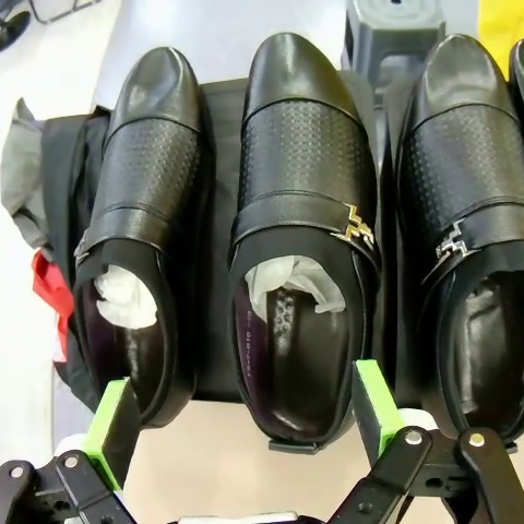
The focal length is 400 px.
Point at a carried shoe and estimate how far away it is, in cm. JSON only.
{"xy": [138, 245], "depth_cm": 21.4}
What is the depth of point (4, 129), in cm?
178.7
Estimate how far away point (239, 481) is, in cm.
34.9
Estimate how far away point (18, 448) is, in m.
1.452
